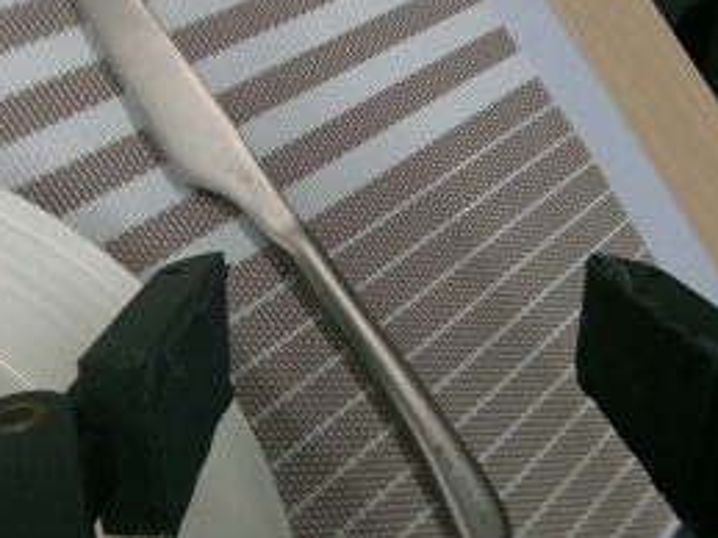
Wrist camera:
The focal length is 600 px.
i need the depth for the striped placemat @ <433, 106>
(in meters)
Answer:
0.20 m.
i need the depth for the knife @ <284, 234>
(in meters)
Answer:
0.17 m.
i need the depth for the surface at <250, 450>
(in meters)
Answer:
0.12 m.
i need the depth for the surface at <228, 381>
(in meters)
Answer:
0.11 m.
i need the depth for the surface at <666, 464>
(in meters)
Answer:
0.08 m.
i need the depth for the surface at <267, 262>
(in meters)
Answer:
0.17 m.
